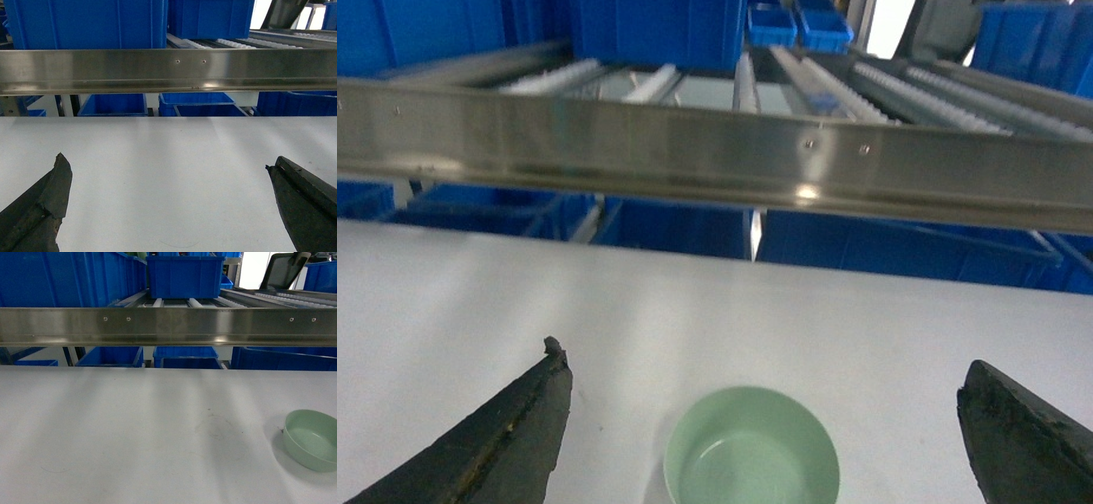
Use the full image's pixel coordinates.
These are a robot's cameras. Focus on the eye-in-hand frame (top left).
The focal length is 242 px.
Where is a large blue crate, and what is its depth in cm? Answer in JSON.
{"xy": [84, 8], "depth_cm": 47.7}
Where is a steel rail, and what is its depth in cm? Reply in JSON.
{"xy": [152, 70], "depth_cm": 52.7}
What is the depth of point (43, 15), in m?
0.48
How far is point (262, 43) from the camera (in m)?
0.93
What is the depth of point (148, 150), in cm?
50.9
